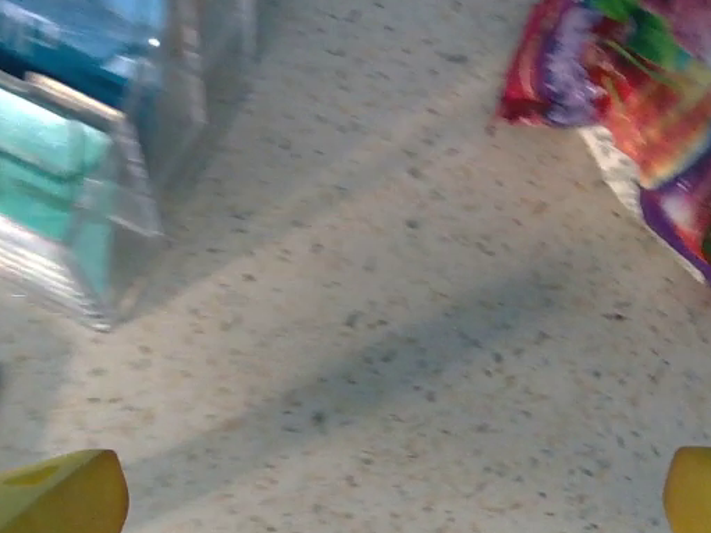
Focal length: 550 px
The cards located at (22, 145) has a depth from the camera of 13.8 centimeters.
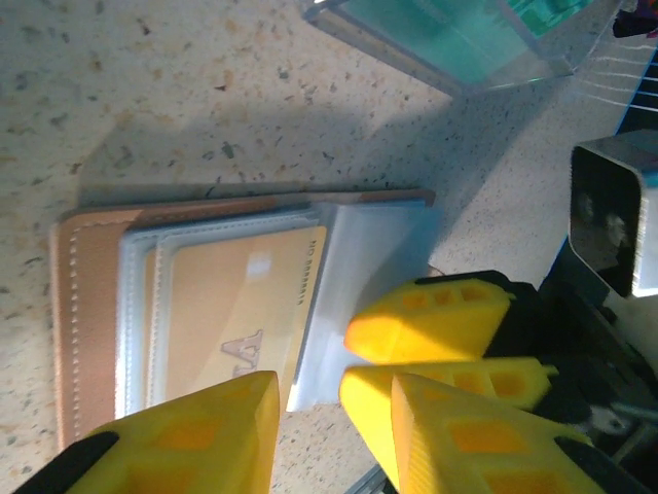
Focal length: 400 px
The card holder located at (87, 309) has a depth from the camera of 9.1 centimeters.
